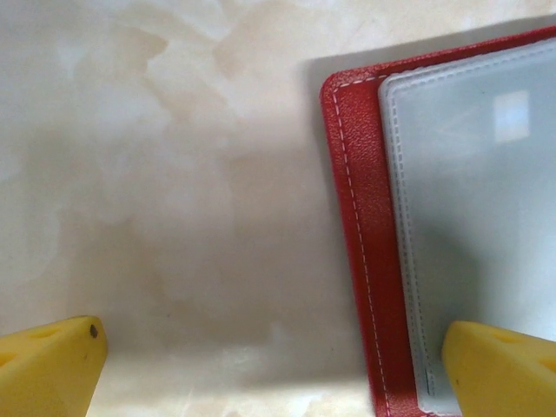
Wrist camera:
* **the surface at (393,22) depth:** 8.5 centimeters
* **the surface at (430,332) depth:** 9.6 centimeters
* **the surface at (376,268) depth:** 9.2 centimeters
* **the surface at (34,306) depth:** 9.4 centimeters
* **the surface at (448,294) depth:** 9.3 centimeters
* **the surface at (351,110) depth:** 8.5 centimeters
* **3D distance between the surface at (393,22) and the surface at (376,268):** 6.3 centimeters
